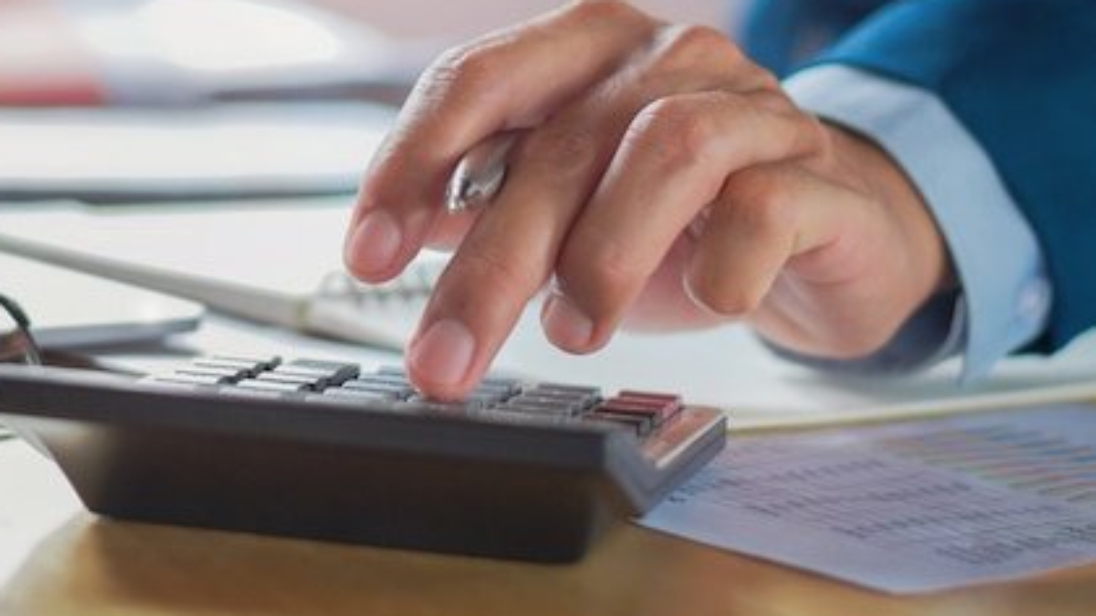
which farther the calculator at (x=358, y=450) vs the white shirt cuff at (x=951, y=202) = the white shirt cuff
